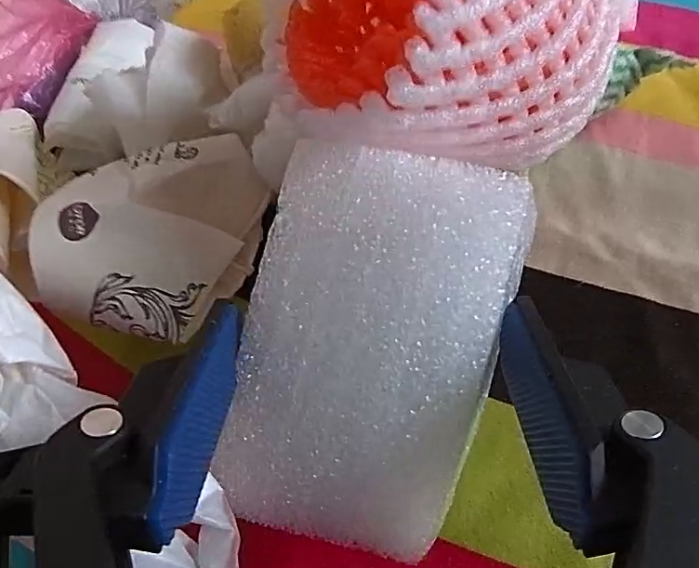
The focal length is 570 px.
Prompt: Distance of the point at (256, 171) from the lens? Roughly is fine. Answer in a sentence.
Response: From the lens, the point at (256, 171) is about 192 mm away.

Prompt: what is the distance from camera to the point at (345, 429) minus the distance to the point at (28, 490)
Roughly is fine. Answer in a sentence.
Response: The range offset of the point at (345, 429) beyond the point at (28, 490) is 44 mm.

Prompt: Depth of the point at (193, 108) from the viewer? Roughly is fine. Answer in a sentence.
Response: Measured from the camera, the point at (193, 108) is 205 mm away.

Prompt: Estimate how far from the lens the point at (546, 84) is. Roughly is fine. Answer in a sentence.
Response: The distance between the lens and the point at (546, 84) is 119 mm.

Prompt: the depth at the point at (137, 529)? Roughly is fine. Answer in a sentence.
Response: In camera coordinates, the point at (137, 529) has a depth of 71 mm.

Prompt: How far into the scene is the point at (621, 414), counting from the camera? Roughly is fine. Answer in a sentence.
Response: The point at (621, 414) sits 84 mm from the camera.

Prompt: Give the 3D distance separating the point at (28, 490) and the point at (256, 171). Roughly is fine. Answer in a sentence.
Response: The straight-line distance between the point at (28, 490) and the point at (256, 171) is 140 mm.

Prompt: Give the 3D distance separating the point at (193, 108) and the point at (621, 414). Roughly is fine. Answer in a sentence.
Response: The real-world distance between the point at (193, 108) and the point at (621, 414) is approximately 182 mm.

